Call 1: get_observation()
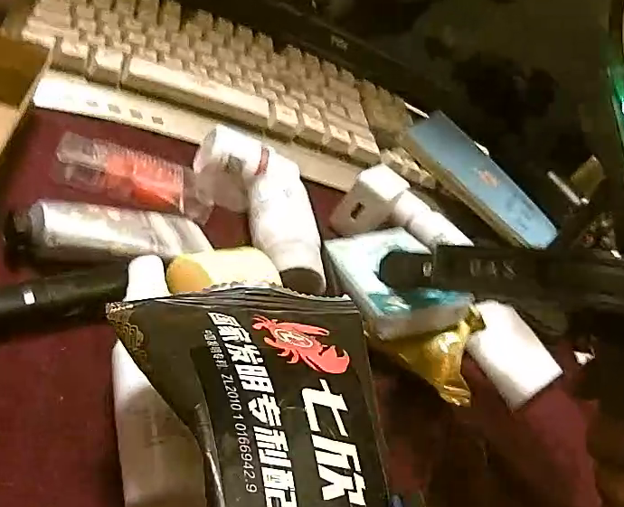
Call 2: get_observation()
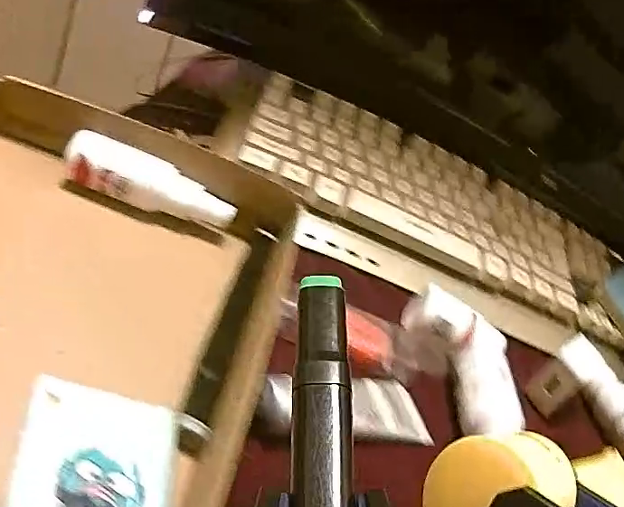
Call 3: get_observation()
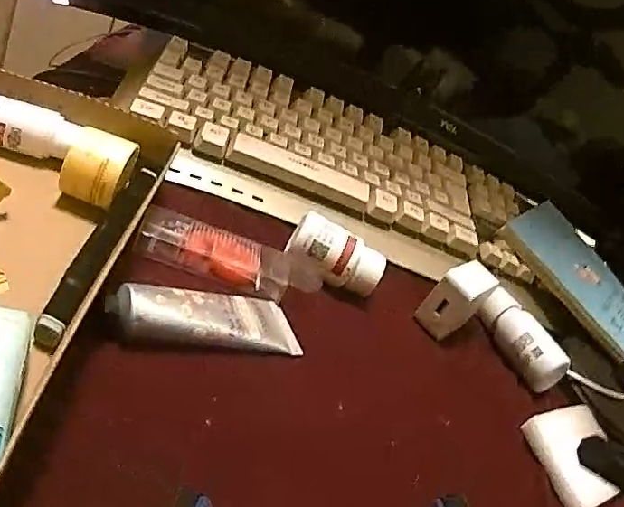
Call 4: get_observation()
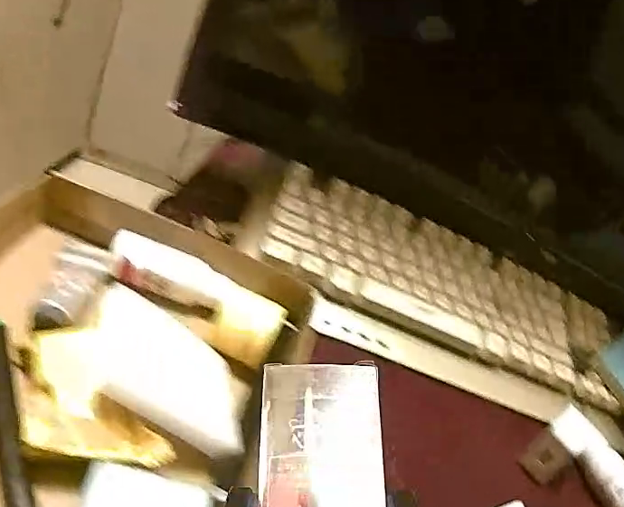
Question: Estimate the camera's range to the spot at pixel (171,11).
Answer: about 60.7 inches

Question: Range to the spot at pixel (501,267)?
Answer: about 19.3 inches

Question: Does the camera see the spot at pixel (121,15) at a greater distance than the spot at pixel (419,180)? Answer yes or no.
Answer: yes

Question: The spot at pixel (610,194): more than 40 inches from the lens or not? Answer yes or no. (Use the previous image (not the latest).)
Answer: no

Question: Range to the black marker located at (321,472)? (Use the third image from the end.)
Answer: about 4.4 inches

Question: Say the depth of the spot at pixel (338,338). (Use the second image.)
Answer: about 5.5 inches

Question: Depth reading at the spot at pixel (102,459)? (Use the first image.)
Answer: about 6.3 inches

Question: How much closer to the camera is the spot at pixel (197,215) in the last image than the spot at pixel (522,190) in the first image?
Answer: 4.6 inches

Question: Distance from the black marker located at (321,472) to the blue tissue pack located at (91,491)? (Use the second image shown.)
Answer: about 3.4 inches

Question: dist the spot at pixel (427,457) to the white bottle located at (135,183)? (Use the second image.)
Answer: about 8.2 inches

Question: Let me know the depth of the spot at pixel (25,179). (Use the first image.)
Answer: about 9.5 inches

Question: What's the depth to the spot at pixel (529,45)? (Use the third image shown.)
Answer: about 17.1 inches

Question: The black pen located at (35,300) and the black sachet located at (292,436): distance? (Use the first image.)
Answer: about 4.9 inches

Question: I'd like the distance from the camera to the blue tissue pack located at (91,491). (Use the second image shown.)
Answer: about 6.0 inches

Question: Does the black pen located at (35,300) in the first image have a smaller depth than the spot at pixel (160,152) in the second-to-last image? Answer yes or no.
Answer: yes

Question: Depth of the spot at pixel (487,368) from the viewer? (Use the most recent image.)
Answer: about 16.4 inches

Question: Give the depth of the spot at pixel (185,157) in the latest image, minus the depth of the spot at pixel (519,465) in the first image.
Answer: 59.7 inches

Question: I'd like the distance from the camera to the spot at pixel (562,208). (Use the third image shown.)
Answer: about 21.1 inches

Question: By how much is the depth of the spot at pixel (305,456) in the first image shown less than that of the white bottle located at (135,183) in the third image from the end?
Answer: 7.3 inches

